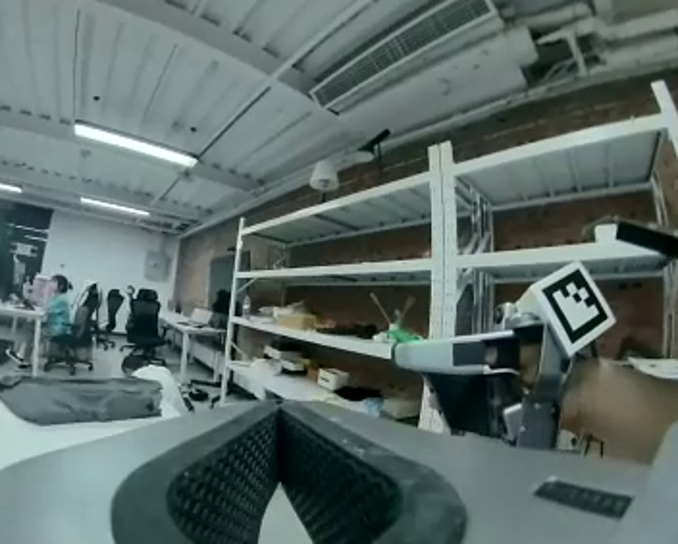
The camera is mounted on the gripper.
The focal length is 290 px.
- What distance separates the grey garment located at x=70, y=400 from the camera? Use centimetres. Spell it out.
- sixty-three centimetres
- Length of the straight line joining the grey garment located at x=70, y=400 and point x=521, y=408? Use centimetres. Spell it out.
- one hundred ten centimetres
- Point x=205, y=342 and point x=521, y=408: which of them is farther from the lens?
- point x=205, y=342
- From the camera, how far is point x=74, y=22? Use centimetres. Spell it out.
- one hundred six centimetres
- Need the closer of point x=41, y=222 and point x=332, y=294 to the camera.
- point x=332, y=294
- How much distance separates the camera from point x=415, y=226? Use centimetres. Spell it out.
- two hundred seventeen centimetres
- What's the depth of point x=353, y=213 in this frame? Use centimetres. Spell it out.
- two hundred six centimetres
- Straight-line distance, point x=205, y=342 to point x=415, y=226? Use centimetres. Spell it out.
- three hundred eighty-three centimetres
